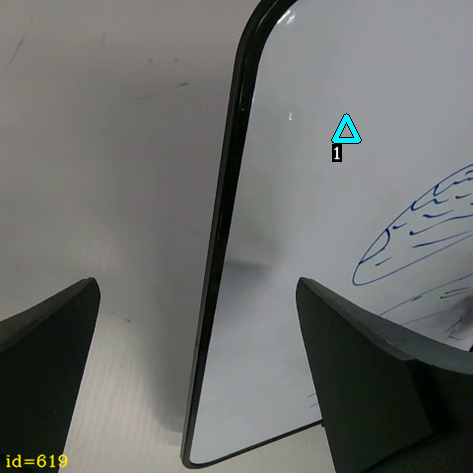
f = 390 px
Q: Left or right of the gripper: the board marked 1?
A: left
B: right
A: B
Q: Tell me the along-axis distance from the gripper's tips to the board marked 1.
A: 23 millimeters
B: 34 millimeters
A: B
